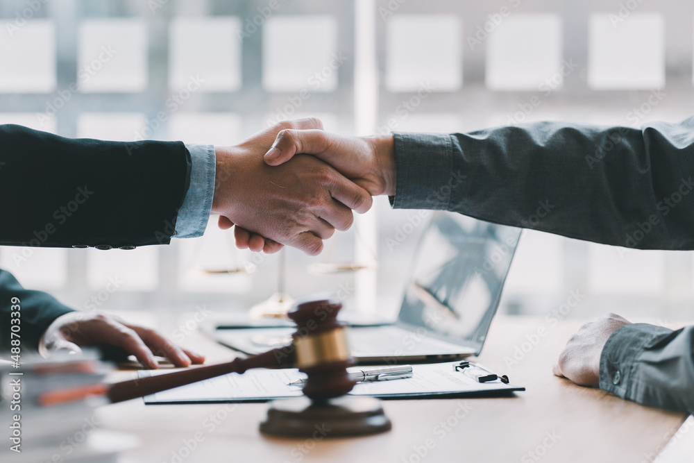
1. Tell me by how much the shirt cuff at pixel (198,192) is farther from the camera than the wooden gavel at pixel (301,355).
~0.258 m.
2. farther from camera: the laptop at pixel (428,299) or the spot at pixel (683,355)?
The laptop at pixel (428,299).
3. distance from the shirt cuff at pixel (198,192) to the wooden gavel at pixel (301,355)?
~0.323 m.
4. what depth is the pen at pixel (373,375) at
~0.749 m.
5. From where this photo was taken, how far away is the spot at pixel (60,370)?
~0.599 m.
